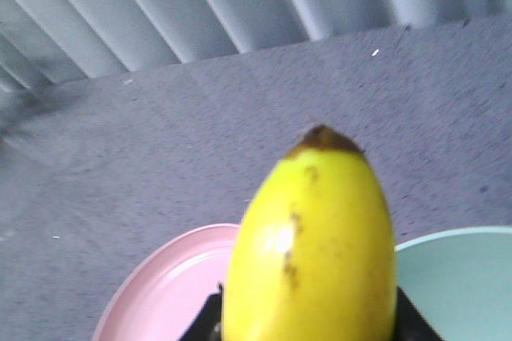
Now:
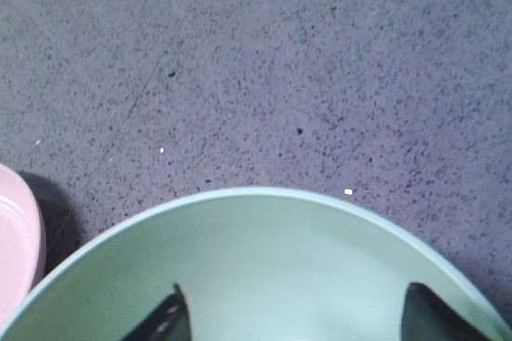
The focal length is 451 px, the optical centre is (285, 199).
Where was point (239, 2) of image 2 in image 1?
[413, 89]
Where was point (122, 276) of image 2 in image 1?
hidden
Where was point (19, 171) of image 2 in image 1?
hidden
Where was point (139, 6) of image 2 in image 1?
[327, 102]
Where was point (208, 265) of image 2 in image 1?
[435, 293]
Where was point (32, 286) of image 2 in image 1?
hidden
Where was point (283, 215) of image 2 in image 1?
[505, 249]
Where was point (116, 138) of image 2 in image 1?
hidden
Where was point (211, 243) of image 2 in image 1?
[439, 274]
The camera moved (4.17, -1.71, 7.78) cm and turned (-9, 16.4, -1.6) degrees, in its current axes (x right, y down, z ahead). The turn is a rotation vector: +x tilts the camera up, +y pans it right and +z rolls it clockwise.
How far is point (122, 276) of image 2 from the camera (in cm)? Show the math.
Same point in image 1: hidden, so can't triangulate
Depth: about 19.5 cm
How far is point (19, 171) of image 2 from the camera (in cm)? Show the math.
Same point in image 1: hidden, so can't triangulate
Depth: about 35.5 cm
